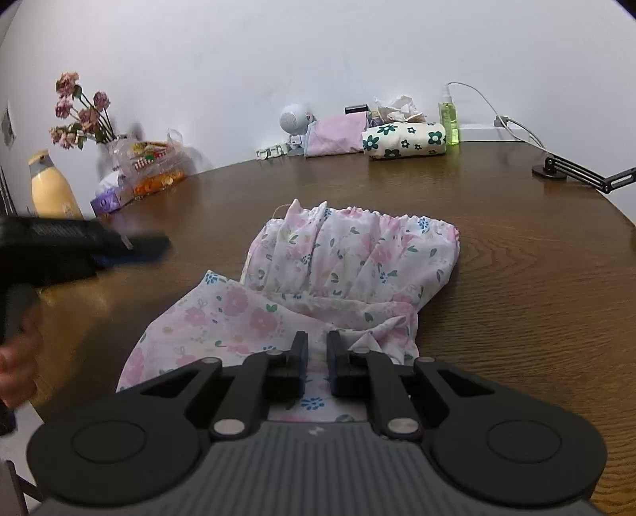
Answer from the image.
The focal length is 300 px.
[INFO] distance camera to the spot at (526, 179): 31.8 cm
[INFO] distant one of the spot at (435, 227), the spot at (524, 87): The spot at (524, 87)
[INFO] camera range to the spot at (440, 259): 16.6 cm
[INFO] the spot at (127, 228) camera depth: 55.5 cm
[INFO] the spot at (413, 264) z distance from camera: 16.3 cm
